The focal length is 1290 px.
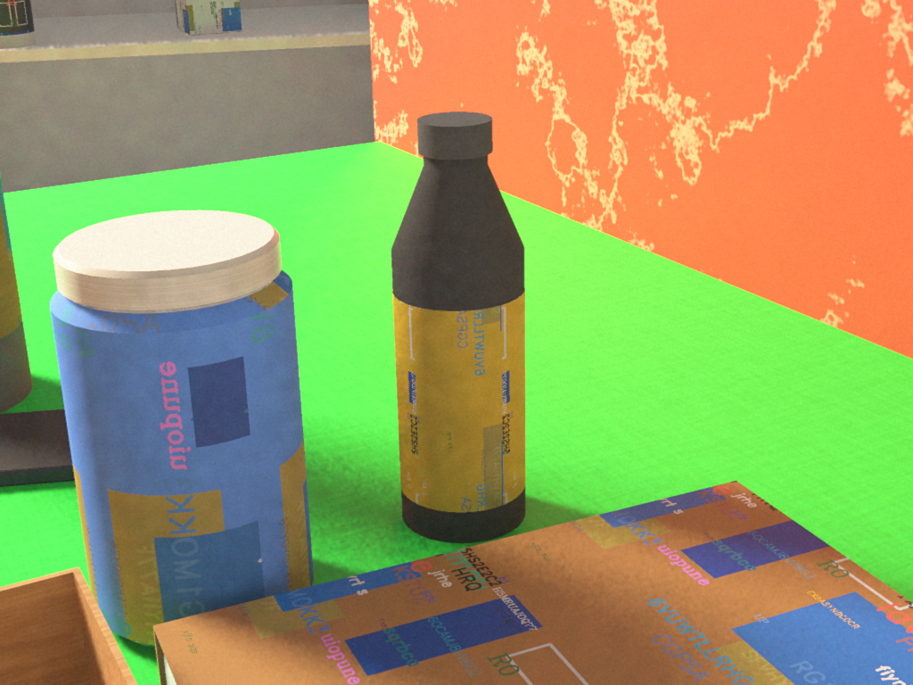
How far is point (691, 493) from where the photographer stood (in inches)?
20.74

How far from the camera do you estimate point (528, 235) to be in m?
0.976

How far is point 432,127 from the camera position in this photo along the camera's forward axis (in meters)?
0.500

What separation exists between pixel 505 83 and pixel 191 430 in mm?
679

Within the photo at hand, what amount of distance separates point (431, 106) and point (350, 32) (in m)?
0.429

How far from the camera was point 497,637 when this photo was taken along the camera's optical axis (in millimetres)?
435

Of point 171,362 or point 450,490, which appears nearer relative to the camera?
point 171,362

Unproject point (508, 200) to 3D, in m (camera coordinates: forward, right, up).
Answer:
(1.072, 0.043, 0.118)

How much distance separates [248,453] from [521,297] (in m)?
0.136

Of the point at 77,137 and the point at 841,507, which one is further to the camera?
the point at 77,137

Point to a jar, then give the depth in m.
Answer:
(183, 414), 0.439 m

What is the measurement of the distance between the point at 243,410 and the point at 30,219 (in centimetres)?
67.0

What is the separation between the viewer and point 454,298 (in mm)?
509

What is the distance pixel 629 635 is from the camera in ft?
1.424

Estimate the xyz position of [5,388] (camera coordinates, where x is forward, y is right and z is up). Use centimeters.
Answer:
(68.8, -24.1, -2.5)

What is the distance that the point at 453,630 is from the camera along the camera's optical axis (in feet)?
1.441

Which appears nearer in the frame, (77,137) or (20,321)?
(20,321)

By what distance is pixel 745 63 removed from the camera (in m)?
0.803
